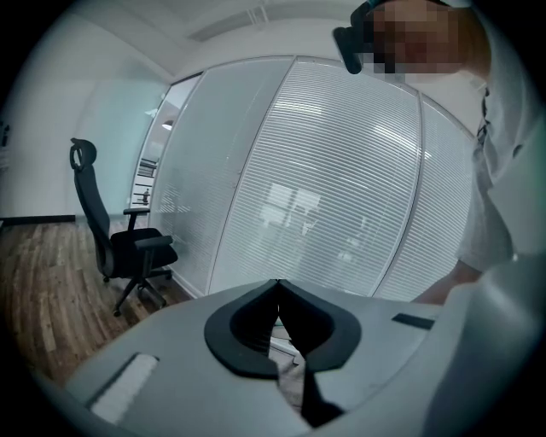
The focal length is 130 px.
For my depth test, please say which of the spot at pixel 389,187 and the spot at pixel 222,172 is the farther object.

The spot at pixel 222,172 is deeper.

What's the distance from my viewpoint to the spot at pixel 337,116? Roughly is fine.

The depth is 657 mm.

what depth is the spot at pixel 357,260 at
Roughly is fine.

Maybe 666 mm.

Looking at this photo, what's the depth of the spot at pixel 319,162? Roughly is fine.

About 708 mm.

Can you tell if the spot at pixel 322,268 is more than 380 mm away from the camera?

yes

I'd like to know the distance between the spot at pixel 322,268 and the spot at pixel 261,222. Roughly is fine.

That's roughly 476 mm.

What is the distance between the spot at pixel 222,172 and the spot at pixel 319,162, measured point to point? Roughly is fine.

Best guess: 677 mm.

